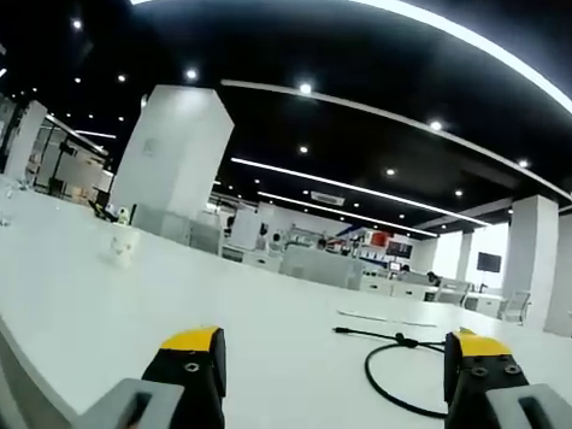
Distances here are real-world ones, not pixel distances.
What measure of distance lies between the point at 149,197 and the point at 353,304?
9.025 ft

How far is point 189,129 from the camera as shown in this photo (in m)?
2.853

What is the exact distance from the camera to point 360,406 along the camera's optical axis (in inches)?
7.42

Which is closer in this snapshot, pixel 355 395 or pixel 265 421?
pixel 265 421

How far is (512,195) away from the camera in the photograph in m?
3.632

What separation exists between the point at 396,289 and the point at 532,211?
120.15 inches

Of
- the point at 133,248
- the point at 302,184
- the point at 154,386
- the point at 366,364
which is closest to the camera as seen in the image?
the point at 154,386

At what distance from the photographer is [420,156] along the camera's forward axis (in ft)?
12.488

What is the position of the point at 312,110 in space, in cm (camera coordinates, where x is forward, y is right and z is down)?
(364.9, 36.6, -159.1)

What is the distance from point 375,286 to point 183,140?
2765 millimetres

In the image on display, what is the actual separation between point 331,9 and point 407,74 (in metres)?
1.152

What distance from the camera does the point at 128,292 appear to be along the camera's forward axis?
347 mm

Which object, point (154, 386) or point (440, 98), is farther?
point (440, 98)

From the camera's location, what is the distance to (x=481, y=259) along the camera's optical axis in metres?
3.607

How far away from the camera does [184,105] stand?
2.901 m

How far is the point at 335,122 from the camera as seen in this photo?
376.7 centimetres

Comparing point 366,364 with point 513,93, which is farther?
point 513,93

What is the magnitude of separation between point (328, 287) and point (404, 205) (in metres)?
4.801

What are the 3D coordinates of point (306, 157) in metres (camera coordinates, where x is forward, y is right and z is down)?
(5.136, 0.406, -1.175)

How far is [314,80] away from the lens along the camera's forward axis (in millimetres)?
2947

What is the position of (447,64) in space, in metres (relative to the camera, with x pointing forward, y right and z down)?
(1.904, 1.603, -1.588)

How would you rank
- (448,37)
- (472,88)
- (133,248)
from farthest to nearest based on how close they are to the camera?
(472,88), (448,37), (133,248)

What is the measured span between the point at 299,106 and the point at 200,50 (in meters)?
1.752
